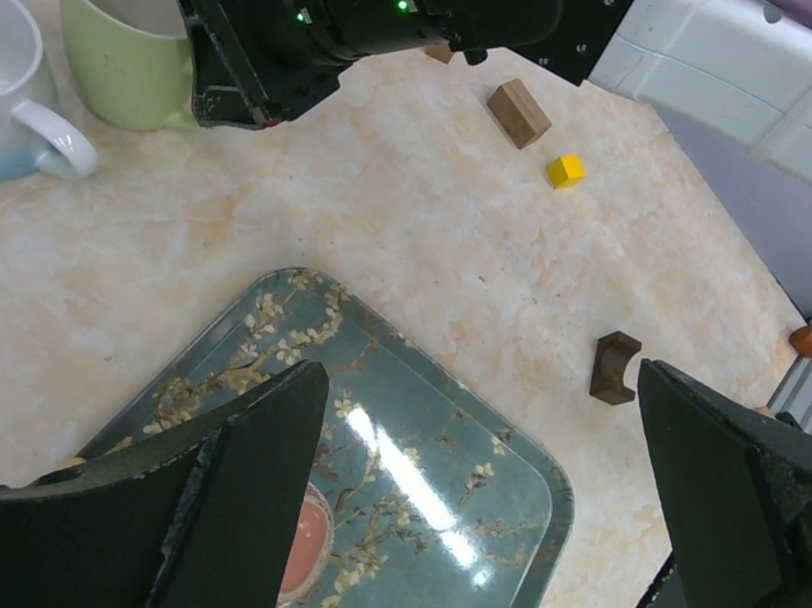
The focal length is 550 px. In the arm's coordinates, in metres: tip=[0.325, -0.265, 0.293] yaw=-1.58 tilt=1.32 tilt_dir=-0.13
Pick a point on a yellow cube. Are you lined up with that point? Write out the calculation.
Yellow cube: pixel (567, 169)
Going straight down, the gripper lands at: (306, 477)
Gap right in the image: about 0.214 m
Gap up in the image: about 0.309 m
Image right, in the arm's axes = (cos(yaw), sin(yaw)) = (cos(-1.58), sin(-1.58)) = (-0.009, -1.000)
Image up, in the arm's axes = (-sin(yaw), cos(yaw)) = (1.000, -0.009)
Move = gap right * image right + gap up * image up = 0.214 * (-0.009, -1.000) + 0.309 * (1.000, -0.009) = (0.307, -0.217) m
New position = tip + move = (0.325, -0.265) + (0.307, -0.217) = (0.632, -0.482) m
Length of the move = sqrt(0.307^2 + (-0.217)^2) = 0.376 m
Lined up (within 0.02 m)? 0.376 >= 0.02, so no
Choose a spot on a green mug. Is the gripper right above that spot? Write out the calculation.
Green mug: pixel (125, 33)
Going straight down, the gripper lands at: (306, 477)
Gap right in the image: about -0.149 m
Gap up in the image: about 0.221 m
Image right, in the arm's axes = (cos(yaw), sin(yaw)) = (cos(-1.58), sin(-1.58)) = (-0.009, -1.000)
Image up, in the arm's axes = (-sin(yaw), cos(yaw)) = (1.000, -0.009)
Move = gap right * image right + gap up * image up = -0.149 * (-0.009, -1.000) + 0.221 * (1.000, -0.009) = (0.222, 0.147) m
New position = tip + move = (0.325, -0.265) + (0.222, 0.147) = (0.547, -0.118) m
Length of the move = sqrt(0.222^2 + 0.147^2) = 0.266 m
Lined up (within 0.02 m)? 0.266 >= 0.02, so no
